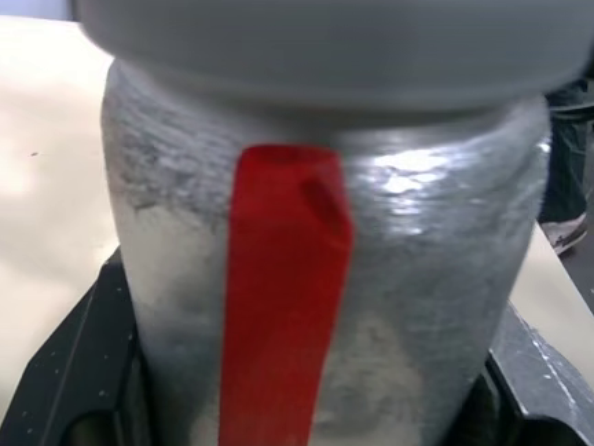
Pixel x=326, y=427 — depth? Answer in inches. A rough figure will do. ~2 in
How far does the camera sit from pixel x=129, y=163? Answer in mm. ~56 mm
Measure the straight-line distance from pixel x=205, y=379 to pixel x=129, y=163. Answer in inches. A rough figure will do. ~1 in
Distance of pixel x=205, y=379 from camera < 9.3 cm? Yes
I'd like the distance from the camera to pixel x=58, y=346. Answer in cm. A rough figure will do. ~6 cm
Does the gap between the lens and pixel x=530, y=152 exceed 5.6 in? No
